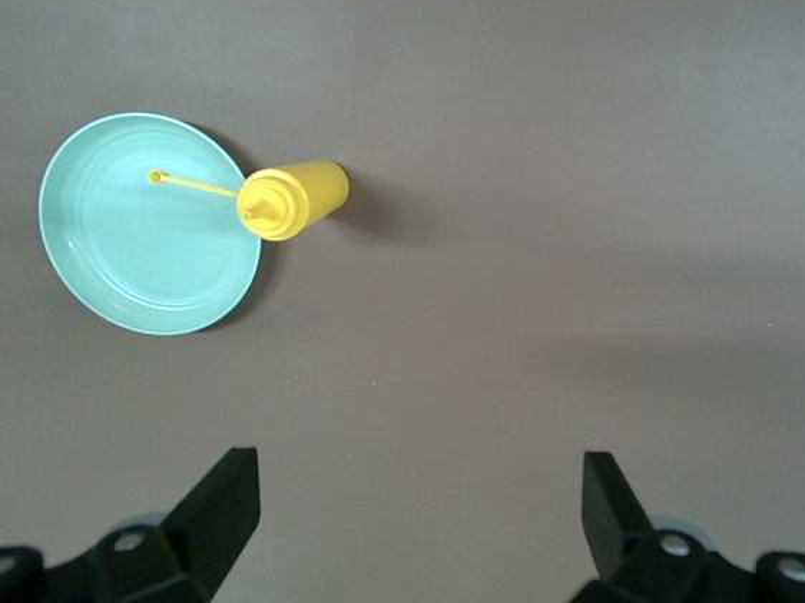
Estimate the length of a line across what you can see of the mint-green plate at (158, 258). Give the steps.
Physical size ≈ 19.6 cm
Edge pixels: (118, 115), (176, 332)
Size in pixels = √((176 − 118)² + (332 − 115)²) = 225 px
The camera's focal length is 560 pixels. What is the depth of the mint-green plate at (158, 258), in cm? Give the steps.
Depth = focal length × physical size / size in pixels = 560 × 19.6 / 225 = 48.8 cm
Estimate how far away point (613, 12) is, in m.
0.462
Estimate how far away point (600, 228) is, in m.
0.500
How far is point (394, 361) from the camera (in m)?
0.532
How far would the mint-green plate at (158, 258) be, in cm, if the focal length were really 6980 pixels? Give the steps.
Depth = focal length × physical size / size in pixels = 6980 × 19.6 / 225 = 608.0 cm
